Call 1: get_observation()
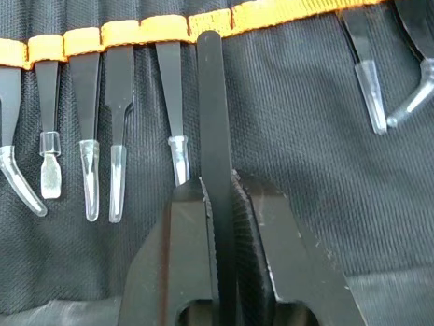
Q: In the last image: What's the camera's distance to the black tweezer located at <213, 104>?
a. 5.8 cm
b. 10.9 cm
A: b
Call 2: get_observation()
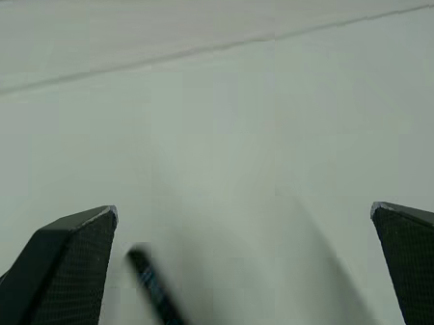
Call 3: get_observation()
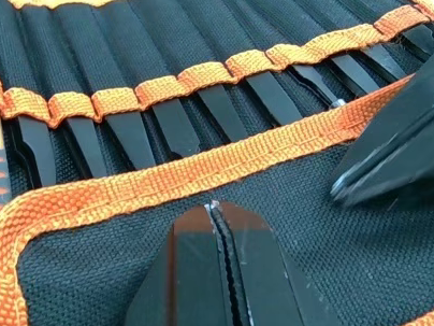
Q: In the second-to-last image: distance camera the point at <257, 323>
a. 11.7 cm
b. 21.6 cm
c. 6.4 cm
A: a
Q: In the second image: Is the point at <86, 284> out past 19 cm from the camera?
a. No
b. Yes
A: a
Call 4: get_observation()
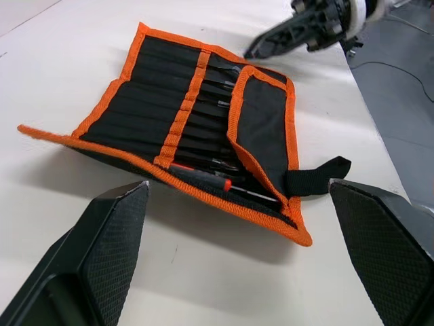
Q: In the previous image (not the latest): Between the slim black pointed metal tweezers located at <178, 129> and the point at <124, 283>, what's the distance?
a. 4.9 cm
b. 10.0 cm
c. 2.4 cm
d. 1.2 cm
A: a
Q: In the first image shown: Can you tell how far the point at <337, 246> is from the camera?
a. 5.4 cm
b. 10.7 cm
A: b
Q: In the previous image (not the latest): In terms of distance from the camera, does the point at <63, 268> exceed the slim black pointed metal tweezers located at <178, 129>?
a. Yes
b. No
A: b
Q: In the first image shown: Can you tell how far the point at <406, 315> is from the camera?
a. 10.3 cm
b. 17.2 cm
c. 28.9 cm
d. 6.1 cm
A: a
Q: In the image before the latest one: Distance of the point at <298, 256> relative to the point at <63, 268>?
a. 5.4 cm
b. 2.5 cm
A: a
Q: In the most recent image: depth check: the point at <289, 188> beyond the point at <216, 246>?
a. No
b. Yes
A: b
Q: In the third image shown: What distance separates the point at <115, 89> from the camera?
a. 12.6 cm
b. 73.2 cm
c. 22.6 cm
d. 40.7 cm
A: a
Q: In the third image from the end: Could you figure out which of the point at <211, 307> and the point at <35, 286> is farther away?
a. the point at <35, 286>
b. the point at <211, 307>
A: b
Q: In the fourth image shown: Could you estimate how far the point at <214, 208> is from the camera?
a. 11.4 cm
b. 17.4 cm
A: b
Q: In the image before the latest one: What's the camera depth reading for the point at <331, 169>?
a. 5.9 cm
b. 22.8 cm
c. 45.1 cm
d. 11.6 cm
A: d
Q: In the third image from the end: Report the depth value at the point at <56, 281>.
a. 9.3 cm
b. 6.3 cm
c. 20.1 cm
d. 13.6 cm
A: b
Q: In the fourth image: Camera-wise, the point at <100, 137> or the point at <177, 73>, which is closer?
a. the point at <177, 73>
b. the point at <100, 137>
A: b
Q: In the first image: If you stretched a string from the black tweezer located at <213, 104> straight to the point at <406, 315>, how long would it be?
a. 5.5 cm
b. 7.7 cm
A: b
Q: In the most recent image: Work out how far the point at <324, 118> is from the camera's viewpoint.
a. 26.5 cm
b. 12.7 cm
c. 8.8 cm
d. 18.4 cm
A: a
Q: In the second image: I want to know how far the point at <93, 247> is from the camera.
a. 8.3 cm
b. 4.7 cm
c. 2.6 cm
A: a
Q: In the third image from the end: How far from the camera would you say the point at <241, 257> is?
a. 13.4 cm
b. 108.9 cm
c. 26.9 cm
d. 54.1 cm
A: a
